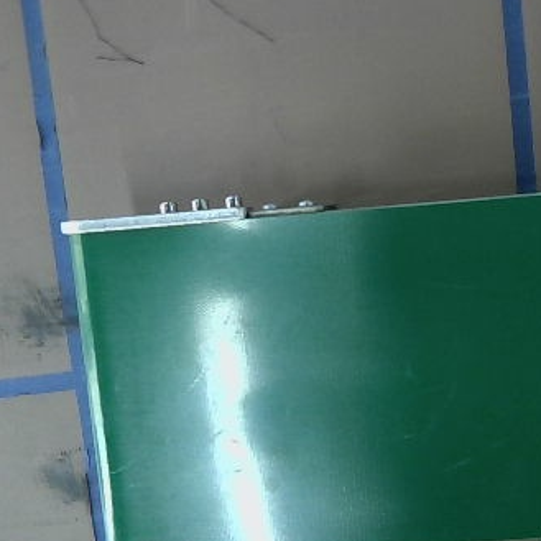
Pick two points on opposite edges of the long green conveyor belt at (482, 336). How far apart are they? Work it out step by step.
Physical size ≈ 14.9 cm
Edge pixels: (471, 201), (500, 540)
Apparent size = √((500 − 471)² + (540 − 201)²) = 340 px
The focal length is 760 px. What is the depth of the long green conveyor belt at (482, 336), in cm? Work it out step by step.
Depth = focal length × physical size / apparent size = 760 × 14.9 / 340 = 33.3 cm
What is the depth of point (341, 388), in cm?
33.2
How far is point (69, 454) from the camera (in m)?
0.409
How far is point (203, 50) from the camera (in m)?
0.386
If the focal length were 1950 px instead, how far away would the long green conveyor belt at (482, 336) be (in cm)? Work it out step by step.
Depth = focal length × physical size / apparent size = 1950 × 14.9 / 340 = 85.5 cm
